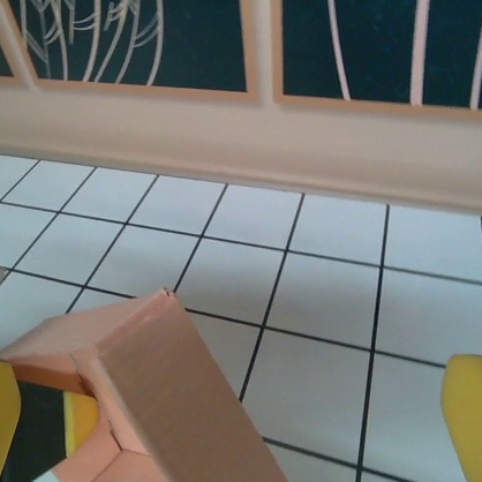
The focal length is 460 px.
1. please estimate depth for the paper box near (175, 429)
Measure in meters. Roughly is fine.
Maybe 0.16 metres.
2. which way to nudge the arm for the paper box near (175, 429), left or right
Left, as far as I can tell.
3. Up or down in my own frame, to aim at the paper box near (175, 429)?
Direction: down.
